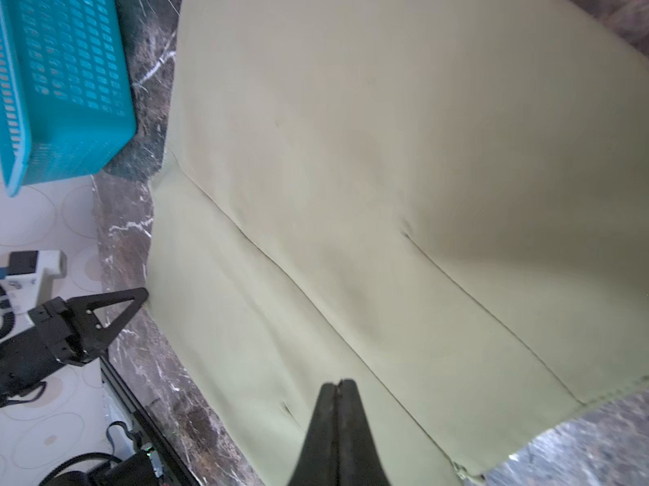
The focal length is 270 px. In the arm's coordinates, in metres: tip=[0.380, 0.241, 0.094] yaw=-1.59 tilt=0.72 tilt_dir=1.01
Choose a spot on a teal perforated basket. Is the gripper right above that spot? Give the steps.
Teal perforated basket: at (48, 44)
Spot straight below the gripper: (419, 320)
Gap right in the picture ≈ -0.359 m
Gap up in the picture ≈ 0.214 m
Picture right, in the arm's axes = (cos(yaw), sin(yaw)) = (cos(-1.59), sin(-1.59)) = (-0.019, -1.000)
Picture up, in the arm's axes = (-sin(yaw), cos(yaw)) = (1.000, -0.019)
Move = gap right · picture right + gap up · picture up = -0.359 · (-0.019, -1.000) + 0.214 · (1.000, -0.019) = (0.221, 0.355) m
Target = tip + move = (0.380, 0.241) + (0.221, 0.355) = (0.601, 0.596) m
Length of the move = √(0.221² + 0.355²) = 0.418 m
Lined up (within 0.02 m)? 0.418 ≥ 0.02, so no
